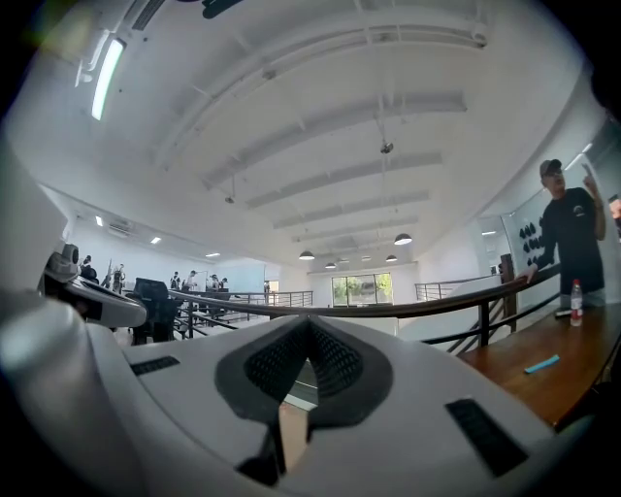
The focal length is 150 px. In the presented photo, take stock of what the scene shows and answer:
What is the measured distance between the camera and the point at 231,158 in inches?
97.91

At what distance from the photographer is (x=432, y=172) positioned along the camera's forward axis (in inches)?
109.01

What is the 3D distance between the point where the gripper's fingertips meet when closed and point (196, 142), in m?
3.382

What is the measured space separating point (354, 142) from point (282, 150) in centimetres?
135.3

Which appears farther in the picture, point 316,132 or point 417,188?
point 417,188

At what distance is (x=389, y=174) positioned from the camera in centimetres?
307.2

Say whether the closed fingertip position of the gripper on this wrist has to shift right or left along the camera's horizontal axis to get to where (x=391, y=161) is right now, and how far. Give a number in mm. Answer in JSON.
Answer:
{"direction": "right", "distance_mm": 1771}

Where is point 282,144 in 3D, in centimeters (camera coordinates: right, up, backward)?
(-51.7, 180.2, -226.3)

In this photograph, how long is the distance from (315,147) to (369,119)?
109.9cm

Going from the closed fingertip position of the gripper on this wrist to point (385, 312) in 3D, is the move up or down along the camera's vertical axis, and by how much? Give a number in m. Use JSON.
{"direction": "down", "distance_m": 0.322}

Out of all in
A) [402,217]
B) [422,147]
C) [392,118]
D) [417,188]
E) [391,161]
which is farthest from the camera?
[402,217]

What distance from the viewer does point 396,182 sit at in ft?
10.811

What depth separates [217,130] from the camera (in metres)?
1.833

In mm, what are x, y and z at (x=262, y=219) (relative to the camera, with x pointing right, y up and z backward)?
(-1801, 939, -5115)

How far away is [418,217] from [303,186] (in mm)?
4223

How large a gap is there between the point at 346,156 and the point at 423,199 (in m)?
2.778

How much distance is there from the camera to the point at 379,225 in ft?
16.696

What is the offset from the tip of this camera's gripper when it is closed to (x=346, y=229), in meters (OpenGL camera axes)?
(1.369, 0.681, -5.484)

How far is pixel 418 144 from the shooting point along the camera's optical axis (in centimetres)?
217.0

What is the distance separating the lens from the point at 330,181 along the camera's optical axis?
3343 millimetres

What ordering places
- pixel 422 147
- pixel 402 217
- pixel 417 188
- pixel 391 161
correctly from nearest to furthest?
1. pixel 422 147
2. pixel 391 161
3. pixel 417 188
4. pixel 402 217

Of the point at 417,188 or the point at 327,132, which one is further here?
the point at 417,188

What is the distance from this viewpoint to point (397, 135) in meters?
2.083

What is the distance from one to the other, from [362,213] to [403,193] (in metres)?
1.400

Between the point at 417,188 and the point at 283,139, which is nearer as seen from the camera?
the point at 283,139

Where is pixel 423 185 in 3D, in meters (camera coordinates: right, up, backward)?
(3.081, 1.652, -3.295)

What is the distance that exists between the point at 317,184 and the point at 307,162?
690 mm
